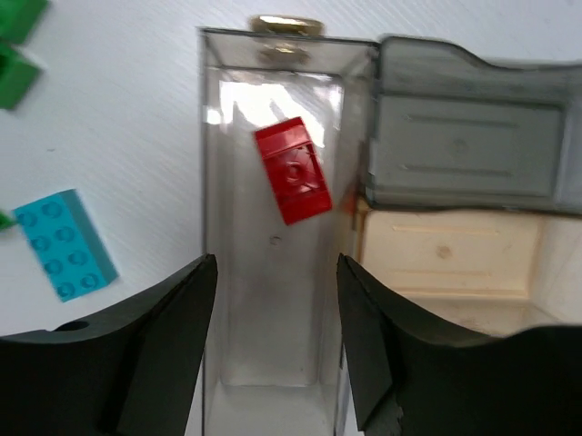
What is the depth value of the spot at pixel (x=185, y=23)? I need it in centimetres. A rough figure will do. ~21 cm
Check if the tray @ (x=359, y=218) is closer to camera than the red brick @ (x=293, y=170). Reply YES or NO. YES
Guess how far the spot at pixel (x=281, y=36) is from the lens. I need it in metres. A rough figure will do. ~0.16 m
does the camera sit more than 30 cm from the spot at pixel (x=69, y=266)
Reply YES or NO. NO
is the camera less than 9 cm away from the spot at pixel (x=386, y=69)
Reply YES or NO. NO
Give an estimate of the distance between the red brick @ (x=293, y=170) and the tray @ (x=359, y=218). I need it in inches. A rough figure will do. ~2 in
